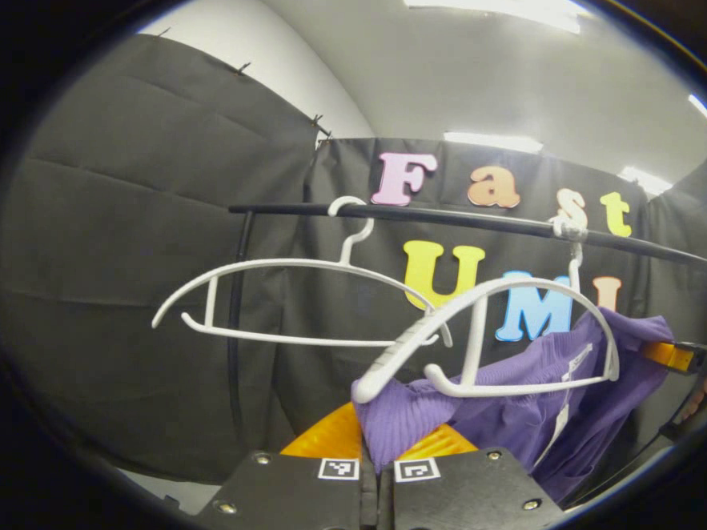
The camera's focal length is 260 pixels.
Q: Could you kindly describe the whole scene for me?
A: A wide-angle view shows two white hangers on a black rail, with a purple garment by the right-hand one and held at the gripper's orange fingers. Behind them, colourful letters spelling "Fast UMI" stand out against a dark fabric backdrop. Bright lights shine on the pale ceiling above, and two small black-and-white square markers sit on the gripper at the bottom.
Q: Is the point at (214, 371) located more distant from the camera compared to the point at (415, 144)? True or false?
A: False
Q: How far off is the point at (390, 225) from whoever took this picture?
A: 1.051 m
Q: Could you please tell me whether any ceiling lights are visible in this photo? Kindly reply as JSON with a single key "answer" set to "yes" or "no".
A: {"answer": "yes"}
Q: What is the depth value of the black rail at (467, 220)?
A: 0.250 m
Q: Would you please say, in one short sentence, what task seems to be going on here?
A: A purple garment seems to be being put on or taken off a white hanger.
